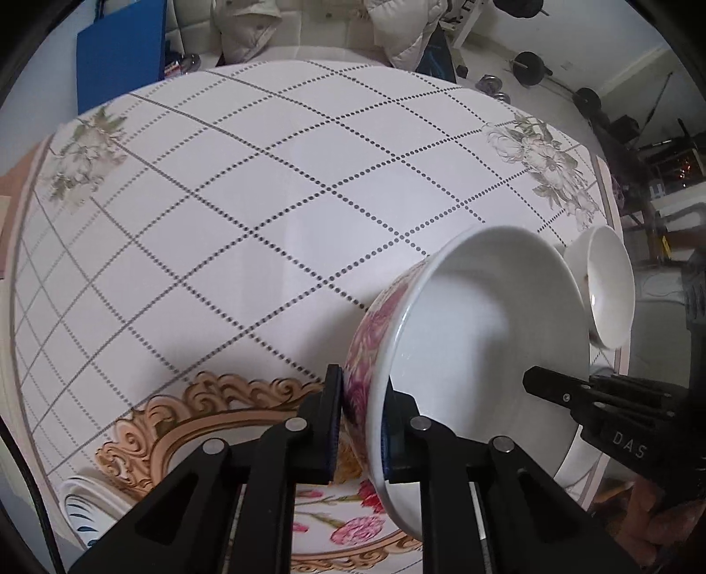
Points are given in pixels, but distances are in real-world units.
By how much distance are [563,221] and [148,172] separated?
16.01 inches

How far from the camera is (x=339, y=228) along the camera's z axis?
0.183 meters

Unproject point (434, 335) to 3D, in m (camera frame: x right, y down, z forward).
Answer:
(0.048, 0.021, 0.155)

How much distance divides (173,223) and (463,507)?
227 mm

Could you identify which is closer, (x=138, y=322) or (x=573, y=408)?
(x=573, y=408)

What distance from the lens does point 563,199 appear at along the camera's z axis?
0.730 ft

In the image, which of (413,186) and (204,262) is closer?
(204,262)

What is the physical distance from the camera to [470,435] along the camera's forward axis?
0.526ft

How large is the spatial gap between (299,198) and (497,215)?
0.166 metres

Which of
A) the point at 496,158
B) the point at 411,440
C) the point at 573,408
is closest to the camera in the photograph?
the point at 411,440

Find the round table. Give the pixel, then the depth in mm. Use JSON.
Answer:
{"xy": [264, 220], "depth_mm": 176}

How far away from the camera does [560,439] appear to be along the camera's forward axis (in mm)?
116

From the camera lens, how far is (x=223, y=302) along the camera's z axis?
16.9cm

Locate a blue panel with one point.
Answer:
(118, 53)

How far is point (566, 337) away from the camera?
13.3 centimetres

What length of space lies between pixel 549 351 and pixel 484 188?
0.146 metres

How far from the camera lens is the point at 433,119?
0.662 ft

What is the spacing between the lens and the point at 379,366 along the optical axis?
80 millimetres

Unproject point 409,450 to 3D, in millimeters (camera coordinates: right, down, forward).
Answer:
(16, 45, 71)

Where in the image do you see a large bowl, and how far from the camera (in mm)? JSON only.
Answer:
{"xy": [485, 318], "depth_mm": 159}
